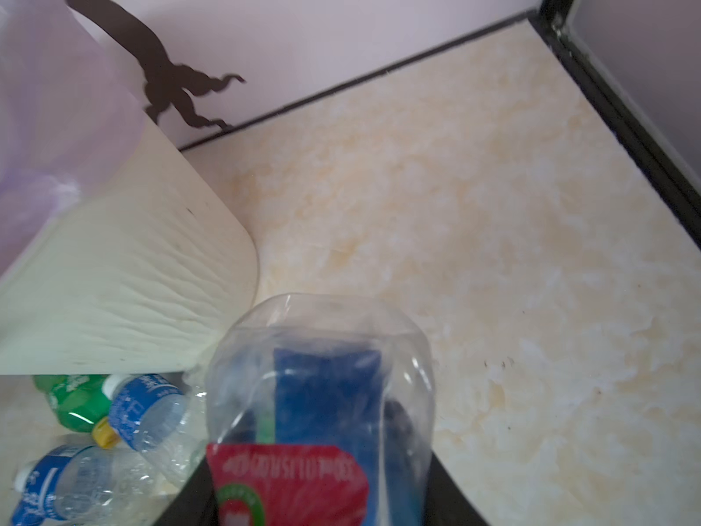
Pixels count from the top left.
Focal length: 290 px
Query: Find the depth of the spot at (590,343).
Result: Looks like 29.6 cm.
Query: Find the depth of the spot at (562,395).
Result: Looks like 28.7 cm.
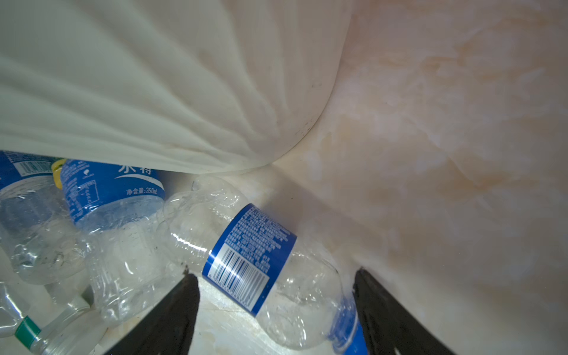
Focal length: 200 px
Query: Find the depth of the spot at (177,331).
Result: Looks like 7.7 cm.
Query: Find the depth of the spot at (371,148).
Result: Looks like 16.4 cm.
